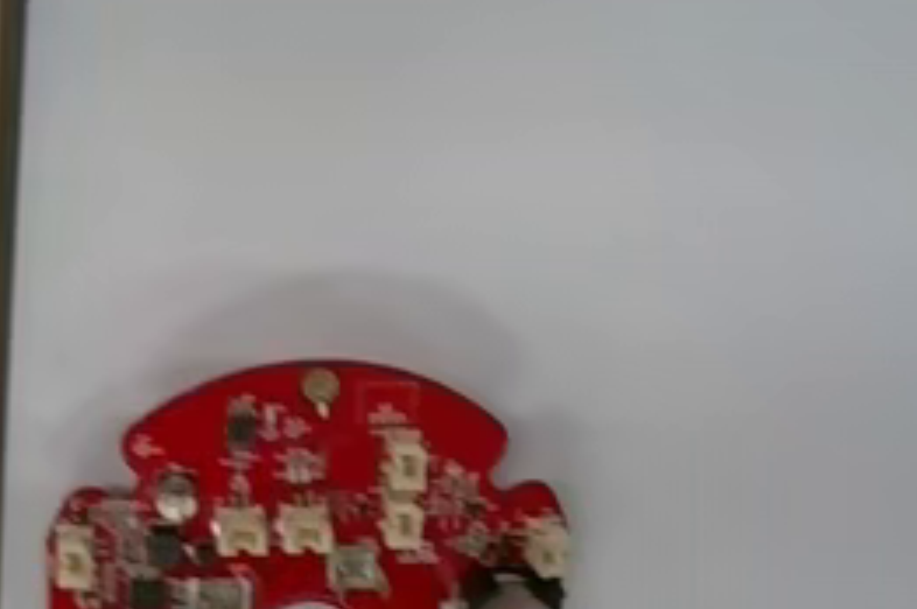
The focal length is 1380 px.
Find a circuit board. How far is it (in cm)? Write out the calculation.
Location: (309, 579)
Edges: (51, 564), (560, 608)
Apparent span = sqrt((560 - 51)**2 + (608 - 564)**2) = 511 px
True span ~ 8.8 cm
Depth = focal length * true span / apparent span = 1380 * 8.8 / 511 = 23.8 cm
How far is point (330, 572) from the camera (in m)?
0.24
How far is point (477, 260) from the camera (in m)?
0.24
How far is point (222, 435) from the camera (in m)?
0.23
